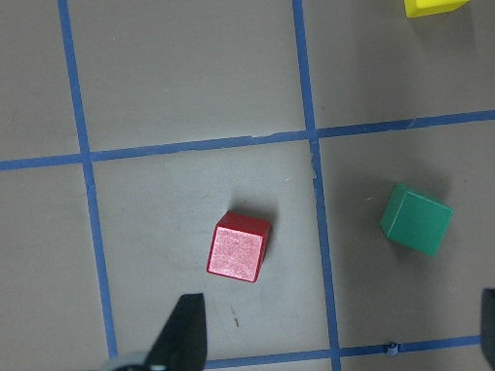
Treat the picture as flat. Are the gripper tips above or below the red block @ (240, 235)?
below
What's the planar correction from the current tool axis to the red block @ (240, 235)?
7.6 cm to the left, then 6.4 cm down
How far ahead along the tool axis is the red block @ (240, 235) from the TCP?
26.2 cm
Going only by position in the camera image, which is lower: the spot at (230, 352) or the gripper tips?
the spot at (230, 352)
